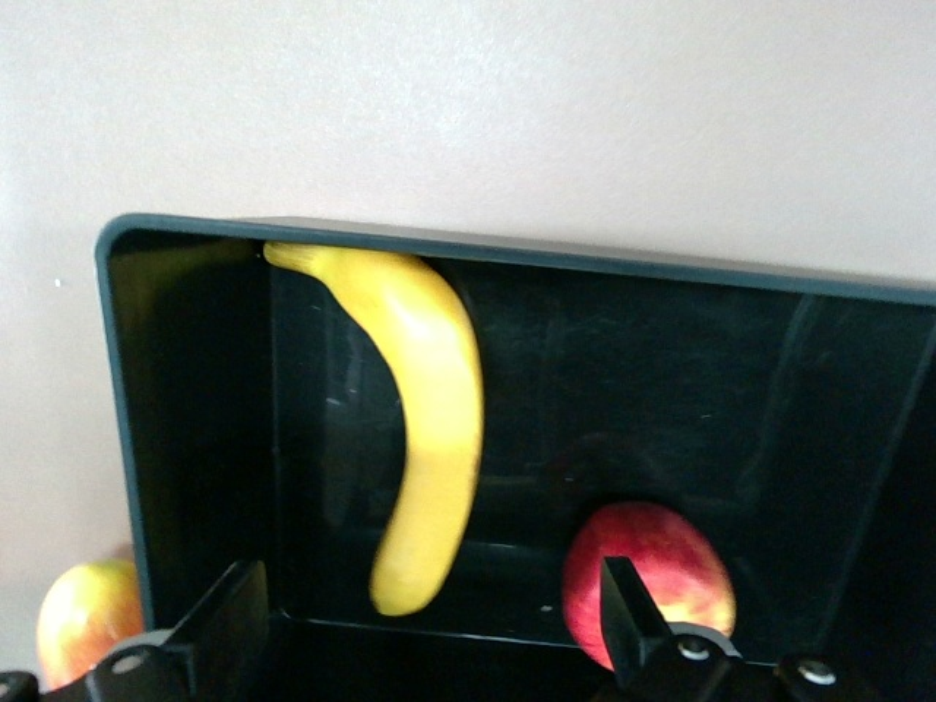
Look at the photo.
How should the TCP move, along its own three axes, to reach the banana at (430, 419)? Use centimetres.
It's 0.7 centimetres to the left, 3.1 centimetres up and 7.3 centimetres forward in the gripper's frame.
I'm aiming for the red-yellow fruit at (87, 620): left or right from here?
Left, no doubt.
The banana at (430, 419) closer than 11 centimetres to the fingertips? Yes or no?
Yes.
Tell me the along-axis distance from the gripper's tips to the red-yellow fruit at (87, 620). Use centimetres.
Still 10.1 centimetres.
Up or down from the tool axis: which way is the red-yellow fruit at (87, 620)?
Move the gripper down.
